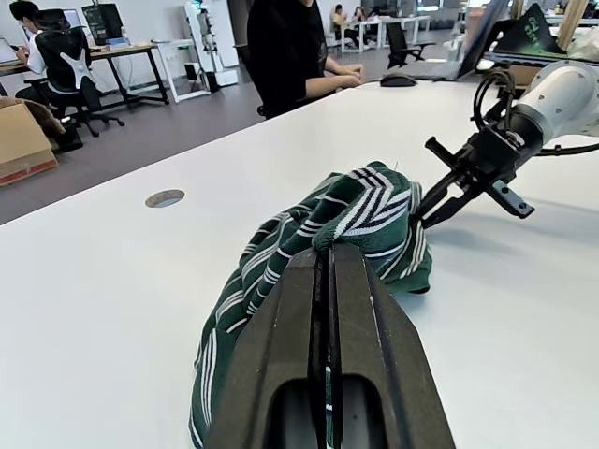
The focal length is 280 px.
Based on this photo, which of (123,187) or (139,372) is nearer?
(139,372)

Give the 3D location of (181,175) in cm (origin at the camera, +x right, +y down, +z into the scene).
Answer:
(-22.5, -11.5, 50.5)

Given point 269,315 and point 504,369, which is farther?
point 504,369

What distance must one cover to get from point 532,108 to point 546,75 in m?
0.052

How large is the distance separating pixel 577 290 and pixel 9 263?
2.040ft

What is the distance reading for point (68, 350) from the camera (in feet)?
0.797

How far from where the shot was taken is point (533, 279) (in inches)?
11.03

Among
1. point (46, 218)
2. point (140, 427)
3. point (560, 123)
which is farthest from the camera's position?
point (46, 218)

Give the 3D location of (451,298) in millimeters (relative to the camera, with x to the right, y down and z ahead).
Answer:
(135, 55, 266)

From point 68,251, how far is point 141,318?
0.576ft

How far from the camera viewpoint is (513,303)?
10.22 inches

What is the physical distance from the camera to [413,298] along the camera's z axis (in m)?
0.267

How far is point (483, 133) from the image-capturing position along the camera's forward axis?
0.287m

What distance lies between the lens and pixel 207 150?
1.961 ft

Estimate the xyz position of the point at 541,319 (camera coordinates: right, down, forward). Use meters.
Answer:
(0.204, 0.070, 0.247)

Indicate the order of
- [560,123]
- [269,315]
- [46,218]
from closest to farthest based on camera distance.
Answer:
[269,315]
[560,123]
[46,218]

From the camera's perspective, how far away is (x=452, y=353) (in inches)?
8.90

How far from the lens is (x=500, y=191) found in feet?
0.945

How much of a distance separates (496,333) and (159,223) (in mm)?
407

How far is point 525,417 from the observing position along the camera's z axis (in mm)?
189

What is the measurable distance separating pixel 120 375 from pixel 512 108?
1.458ft

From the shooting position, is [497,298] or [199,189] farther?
[199,189]
